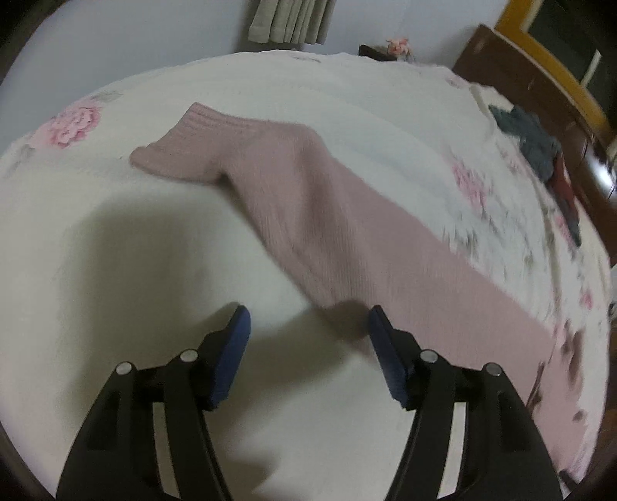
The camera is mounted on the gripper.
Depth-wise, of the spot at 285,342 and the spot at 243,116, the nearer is the spot at 285,342.
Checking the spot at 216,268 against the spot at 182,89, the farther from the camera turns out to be the spot at 182,89.
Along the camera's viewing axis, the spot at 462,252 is 209 millimeters out.
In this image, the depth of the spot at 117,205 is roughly 126 millimeters.
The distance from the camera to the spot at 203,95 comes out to 208 millimeters.
